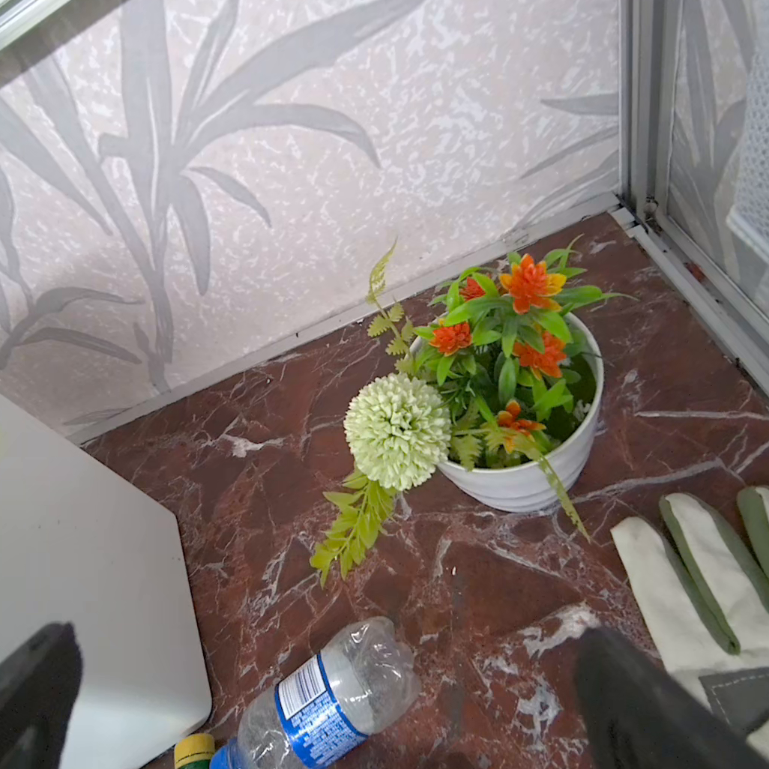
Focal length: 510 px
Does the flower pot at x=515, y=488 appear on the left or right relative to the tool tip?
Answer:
right
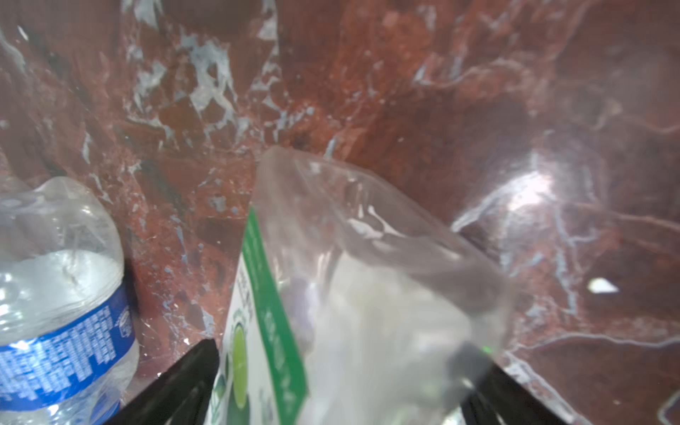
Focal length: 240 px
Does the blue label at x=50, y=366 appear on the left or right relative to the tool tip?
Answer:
left
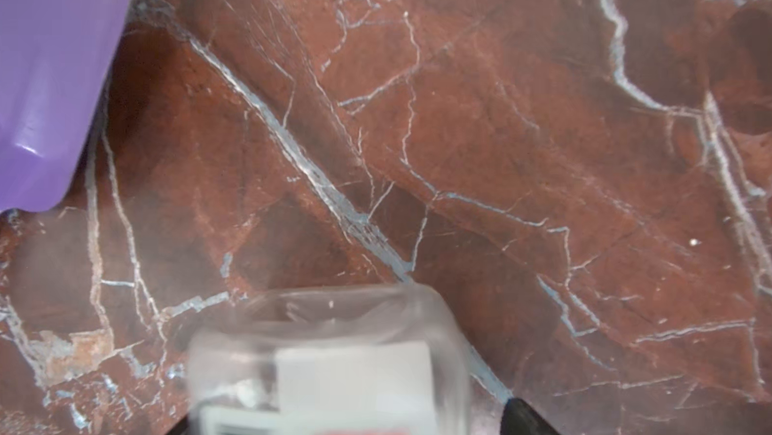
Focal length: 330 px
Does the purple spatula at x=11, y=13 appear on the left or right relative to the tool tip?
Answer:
left
